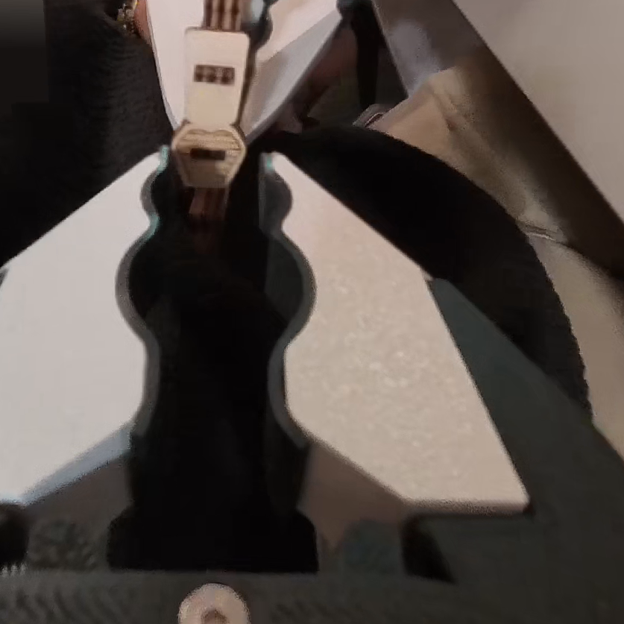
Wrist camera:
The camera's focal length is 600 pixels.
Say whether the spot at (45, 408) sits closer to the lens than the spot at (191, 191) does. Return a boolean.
true

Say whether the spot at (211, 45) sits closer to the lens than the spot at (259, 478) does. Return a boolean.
true

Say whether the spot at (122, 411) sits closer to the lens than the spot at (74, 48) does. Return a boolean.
true

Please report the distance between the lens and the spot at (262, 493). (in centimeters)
The camera sees the spot at (262, 493) at a depth of 18 centimeters.

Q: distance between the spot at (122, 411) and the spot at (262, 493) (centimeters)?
The straight-line distance between the spot at (122, 411) and the spot at (262, 493) is 11 centimeters.

